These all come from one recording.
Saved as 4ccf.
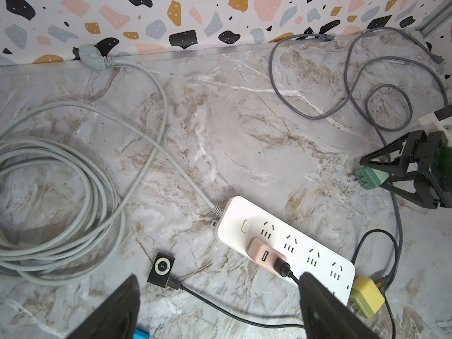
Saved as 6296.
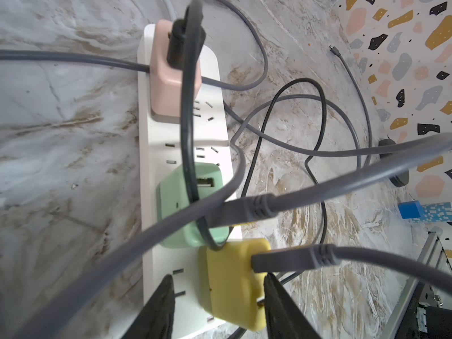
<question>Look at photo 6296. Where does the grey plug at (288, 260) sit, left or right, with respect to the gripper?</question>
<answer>Right, that's it.</answer>
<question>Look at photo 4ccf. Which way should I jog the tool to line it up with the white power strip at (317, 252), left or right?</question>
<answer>The answer is right.</answer>
